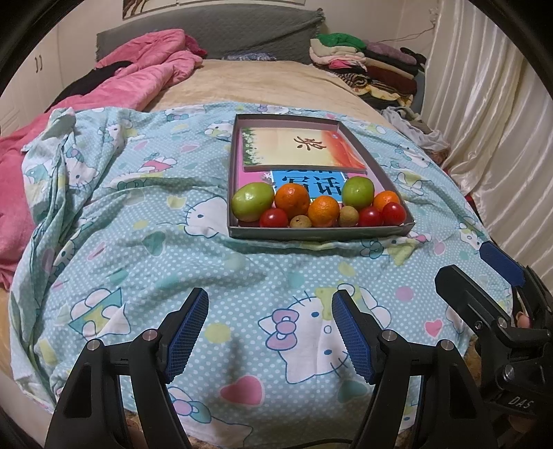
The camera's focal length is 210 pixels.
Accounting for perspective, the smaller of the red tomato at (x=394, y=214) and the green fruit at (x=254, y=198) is the red tomato.
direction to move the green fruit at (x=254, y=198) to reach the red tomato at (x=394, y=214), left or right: right
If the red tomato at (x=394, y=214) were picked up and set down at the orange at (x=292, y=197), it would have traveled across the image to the left.
